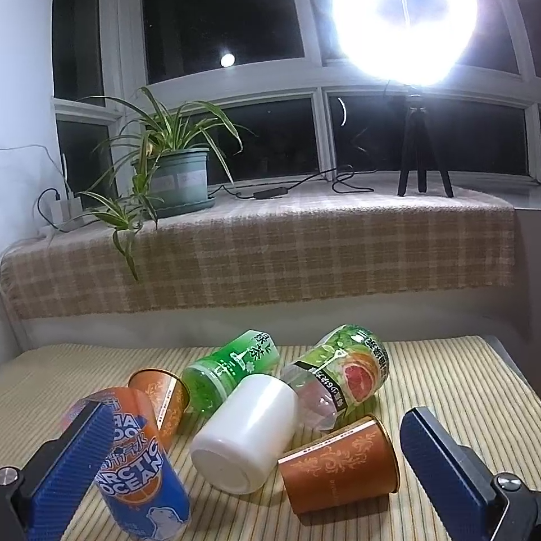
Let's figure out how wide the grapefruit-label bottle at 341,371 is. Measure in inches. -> It's about 3.0 inches across.
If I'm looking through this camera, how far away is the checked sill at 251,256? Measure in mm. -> 494 millimetres from the camera.
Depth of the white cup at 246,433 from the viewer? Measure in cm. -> Estimated at 27.1 centimetres.
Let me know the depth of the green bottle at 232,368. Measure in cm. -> The green bottle at 232,368 sits about 38.5 centimetres away.
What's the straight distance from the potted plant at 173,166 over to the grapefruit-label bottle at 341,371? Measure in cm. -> 46.0 centimetres
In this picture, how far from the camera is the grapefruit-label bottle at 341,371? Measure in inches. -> The grapefruit-label bottle at 341,371 sits about 12.8 inches away.
